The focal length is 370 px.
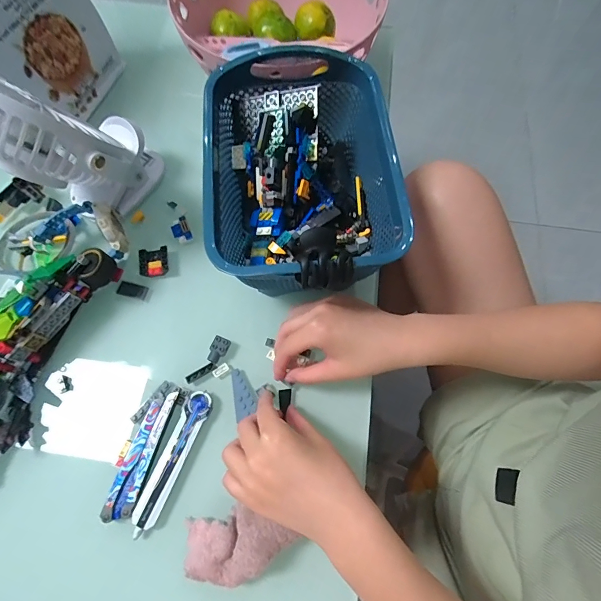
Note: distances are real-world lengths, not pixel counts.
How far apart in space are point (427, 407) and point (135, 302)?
0.414 m

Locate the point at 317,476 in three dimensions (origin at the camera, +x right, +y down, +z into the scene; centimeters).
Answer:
(1.2, 12.7, 26.7)

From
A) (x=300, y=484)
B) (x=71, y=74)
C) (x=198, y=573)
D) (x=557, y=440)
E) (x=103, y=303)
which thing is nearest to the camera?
(x=300, y=484)

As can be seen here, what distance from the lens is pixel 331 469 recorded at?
27.3cm

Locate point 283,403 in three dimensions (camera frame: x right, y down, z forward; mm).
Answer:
(-16, 98, 352)

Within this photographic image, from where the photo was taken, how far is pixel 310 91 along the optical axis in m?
0.370

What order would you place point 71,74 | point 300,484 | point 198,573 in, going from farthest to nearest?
point 71,74 → point 198,573 → point 300,484

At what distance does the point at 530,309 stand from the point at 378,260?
0.560 ft

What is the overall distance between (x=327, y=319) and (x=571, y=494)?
22.5 centimetres

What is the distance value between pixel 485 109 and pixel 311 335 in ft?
4.938

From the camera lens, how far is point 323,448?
290 mm

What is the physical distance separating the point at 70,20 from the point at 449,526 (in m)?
0.748

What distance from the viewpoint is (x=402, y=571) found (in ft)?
0.815

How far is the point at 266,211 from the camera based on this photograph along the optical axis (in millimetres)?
374

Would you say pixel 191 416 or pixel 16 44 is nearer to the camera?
pixel 191 416

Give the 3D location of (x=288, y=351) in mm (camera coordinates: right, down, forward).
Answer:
(-10, 45, 325)

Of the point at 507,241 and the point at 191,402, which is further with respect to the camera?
the point at 507,241

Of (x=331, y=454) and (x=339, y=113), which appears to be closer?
(x=331, y=454)

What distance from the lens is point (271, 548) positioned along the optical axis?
0.292 metres

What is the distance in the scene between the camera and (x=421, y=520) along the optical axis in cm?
46.6

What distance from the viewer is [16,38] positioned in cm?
40.8

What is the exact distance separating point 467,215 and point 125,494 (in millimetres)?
436

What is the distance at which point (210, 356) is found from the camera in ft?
1.219
